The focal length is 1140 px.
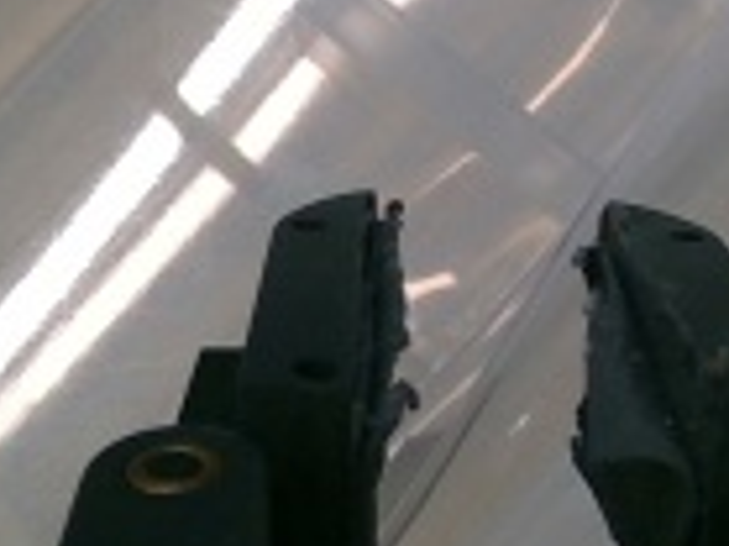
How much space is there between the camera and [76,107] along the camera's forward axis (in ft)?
0.94

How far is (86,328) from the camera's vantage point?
0.894 ft

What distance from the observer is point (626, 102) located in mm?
272

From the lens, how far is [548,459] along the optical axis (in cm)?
25.8

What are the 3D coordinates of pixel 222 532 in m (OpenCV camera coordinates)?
(-0.008, 0.015, 0.067)

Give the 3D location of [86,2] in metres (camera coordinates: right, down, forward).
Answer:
(-0.072, -0.070, 0.295)

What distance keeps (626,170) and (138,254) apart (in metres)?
0.12

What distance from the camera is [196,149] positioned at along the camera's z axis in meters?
0.28

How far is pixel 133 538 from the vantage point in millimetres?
68

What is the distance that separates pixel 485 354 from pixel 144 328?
0.08 meters

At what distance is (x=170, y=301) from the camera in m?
0.27

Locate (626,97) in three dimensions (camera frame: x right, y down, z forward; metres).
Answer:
(0.063, -0.042, 0.272)

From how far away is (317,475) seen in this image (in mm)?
80

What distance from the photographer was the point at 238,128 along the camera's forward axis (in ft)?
0.92
